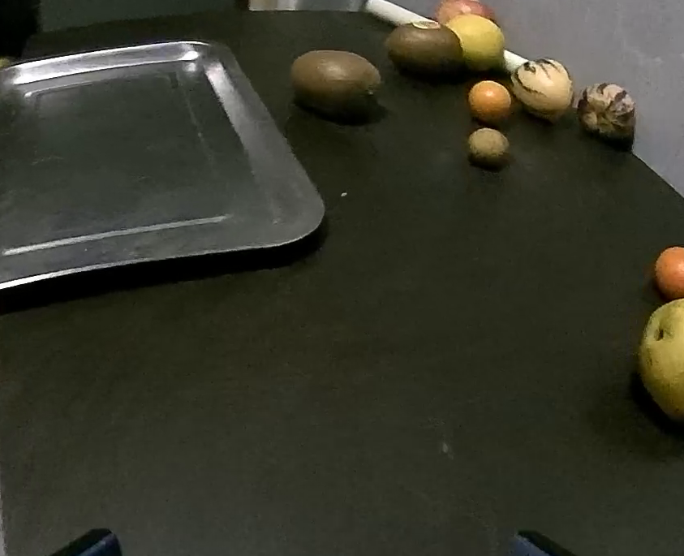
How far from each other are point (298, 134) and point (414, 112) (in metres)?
0.105

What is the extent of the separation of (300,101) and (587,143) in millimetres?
237

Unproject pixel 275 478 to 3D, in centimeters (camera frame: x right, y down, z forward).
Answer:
(-2.3, 6.8, 19.5)

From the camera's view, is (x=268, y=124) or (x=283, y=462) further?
(x=268, y=124)

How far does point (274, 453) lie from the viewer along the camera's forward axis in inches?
8.01

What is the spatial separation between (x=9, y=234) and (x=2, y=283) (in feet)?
0.200

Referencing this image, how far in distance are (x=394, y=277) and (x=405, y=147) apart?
0.142 m

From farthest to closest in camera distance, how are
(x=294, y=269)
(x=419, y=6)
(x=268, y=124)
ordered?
(x=419, y=6) → (x=268, y=124) → (x=294, y=269)

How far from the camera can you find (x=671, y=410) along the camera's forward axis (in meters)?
0.225

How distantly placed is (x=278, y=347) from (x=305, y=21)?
0.473m

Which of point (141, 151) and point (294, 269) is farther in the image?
point (141, 151)

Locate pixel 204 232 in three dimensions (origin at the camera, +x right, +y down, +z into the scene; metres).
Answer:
(-0.066, -0.023, 0.289)

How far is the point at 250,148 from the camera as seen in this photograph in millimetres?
361

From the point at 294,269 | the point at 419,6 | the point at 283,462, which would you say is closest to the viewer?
the point at 283,462

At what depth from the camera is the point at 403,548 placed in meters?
0.181

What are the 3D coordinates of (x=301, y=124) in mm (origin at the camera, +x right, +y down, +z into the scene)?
(-27, -106, 403)

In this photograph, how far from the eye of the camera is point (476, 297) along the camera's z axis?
286 mm

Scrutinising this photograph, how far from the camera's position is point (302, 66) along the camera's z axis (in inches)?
15.65

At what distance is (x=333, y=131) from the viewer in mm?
399

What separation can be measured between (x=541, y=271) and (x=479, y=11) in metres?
0.393

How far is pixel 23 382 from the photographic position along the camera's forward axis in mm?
210

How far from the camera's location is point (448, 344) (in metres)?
0.257
